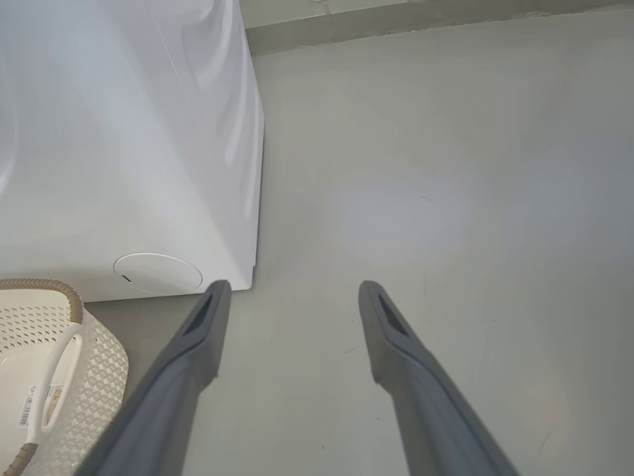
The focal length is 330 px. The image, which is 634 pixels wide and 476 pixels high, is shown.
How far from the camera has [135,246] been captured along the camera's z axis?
34.2cm

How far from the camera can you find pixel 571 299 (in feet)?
1.34

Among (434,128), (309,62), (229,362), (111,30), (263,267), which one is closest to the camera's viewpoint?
(111,30)

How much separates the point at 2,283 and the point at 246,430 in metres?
0.33

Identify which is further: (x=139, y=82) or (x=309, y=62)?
(x=309, y=62)

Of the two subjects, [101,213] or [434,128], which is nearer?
[101,213]

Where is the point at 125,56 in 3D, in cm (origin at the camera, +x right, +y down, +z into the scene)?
(-11.6, -11.1, 18.3)

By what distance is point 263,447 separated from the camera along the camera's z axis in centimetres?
34.5

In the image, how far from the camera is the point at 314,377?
0.38 metres

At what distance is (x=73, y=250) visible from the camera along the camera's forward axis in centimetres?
33.9

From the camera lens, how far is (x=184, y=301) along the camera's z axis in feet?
1.51

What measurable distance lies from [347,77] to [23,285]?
0.72 metres

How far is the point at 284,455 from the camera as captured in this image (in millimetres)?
339

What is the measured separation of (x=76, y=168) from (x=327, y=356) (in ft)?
1.07

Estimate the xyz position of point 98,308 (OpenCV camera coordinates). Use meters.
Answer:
(-0.333, 0.108, 0.461)

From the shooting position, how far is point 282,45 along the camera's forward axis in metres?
0.84

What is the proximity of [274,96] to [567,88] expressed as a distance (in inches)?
23.08
